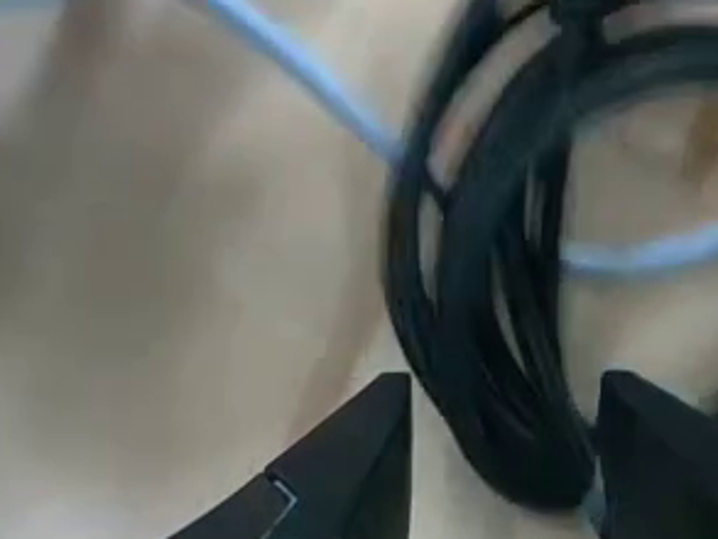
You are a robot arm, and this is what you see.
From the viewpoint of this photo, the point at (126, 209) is 11 centimeters away.
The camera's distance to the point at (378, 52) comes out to 12 centimeters.
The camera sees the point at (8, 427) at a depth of 11 centimeters.
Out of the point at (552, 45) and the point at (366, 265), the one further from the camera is the point at (366, 265).
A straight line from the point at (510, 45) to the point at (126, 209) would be 6 centimeters long.
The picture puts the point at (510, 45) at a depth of 12 centimeters.
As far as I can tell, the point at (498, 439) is 11 centimeters from the camera.
